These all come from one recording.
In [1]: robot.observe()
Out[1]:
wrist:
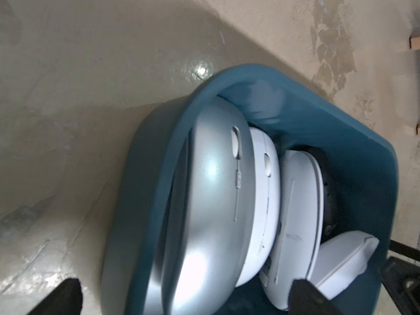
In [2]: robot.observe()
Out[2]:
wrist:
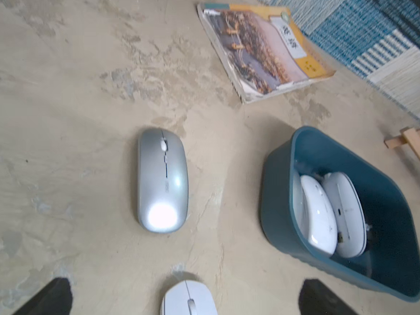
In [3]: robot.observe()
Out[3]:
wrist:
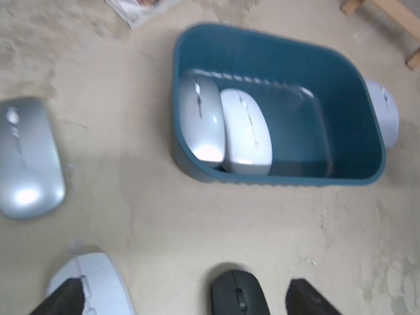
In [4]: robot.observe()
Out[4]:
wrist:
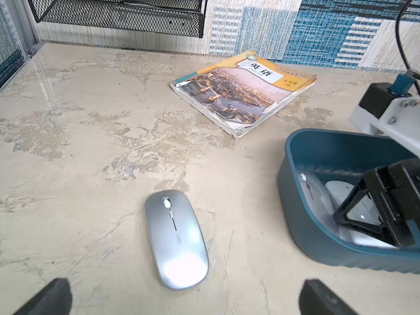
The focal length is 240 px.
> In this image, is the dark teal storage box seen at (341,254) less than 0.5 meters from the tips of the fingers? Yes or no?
Yes.
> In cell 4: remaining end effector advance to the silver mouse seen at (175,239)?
0.126 meters along the approach axis.
